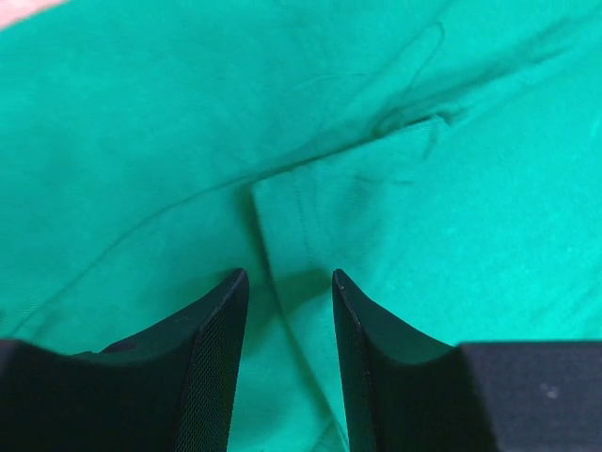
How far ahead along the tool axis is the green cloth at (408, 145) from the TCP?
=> around 47 millimeters
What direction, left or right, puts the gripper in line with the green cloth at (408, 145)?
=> right
